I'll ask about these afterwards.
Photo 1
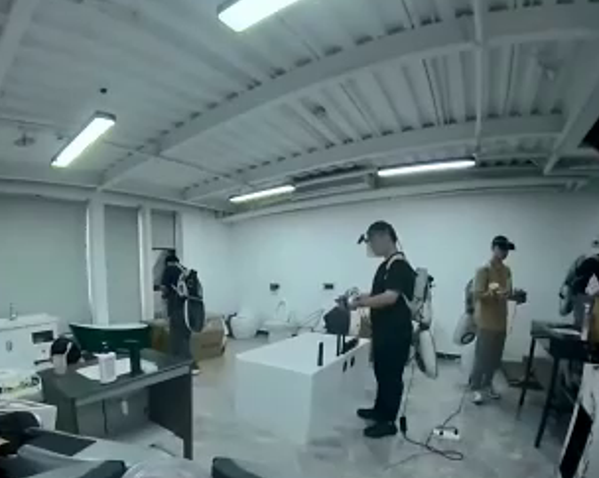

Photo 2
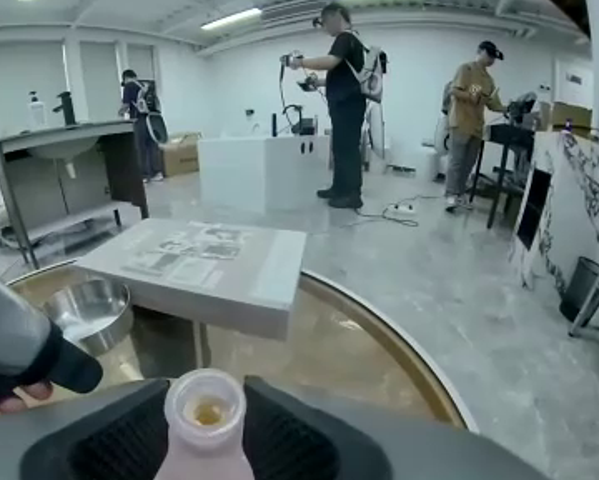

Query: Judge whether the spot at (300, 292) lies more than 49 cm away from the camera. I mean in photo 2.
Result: no
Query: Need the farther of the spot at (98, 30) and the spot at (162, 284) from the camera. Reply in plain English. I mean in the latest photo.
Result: Out of the spot at (98, 30) and the spot at (162, 284), the one further from the camera is the spot at (98, 30).
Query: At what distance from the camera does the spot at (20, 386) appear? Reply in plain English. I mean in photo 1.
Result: The camera depth at the spot at (20, 386) is 168 cm.
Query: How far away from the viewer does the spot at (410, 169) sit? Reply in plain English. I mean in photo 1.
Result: The spot at (410, 169) appears at a camera distance of 416 cm.
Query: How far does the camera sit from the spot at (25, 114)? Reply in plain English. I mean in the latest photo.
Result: The spot at (25, 114) lies at roughly 207 cm from the camera.
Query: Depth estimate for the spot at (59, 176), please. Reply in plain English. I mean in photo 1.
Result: The range from the camera to the spot at (59, 176) is 335 cm.
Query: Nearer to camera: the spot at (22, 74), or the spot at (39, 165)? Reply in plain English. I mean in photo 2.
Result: Of the spot at (39, 165) and the spot at (22, 74), the one nearer the lens is the spot at (39, 165).
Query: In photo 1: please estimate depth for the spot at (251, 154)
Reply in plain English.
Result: The spot at (251, 154) sits 437 cm from the camera.
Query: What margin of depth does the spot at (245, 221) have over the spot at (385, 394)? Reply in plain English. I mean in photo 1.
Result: The extra depth of the spot at (245, 221) over the spot at (385, 394) is 429 cm.
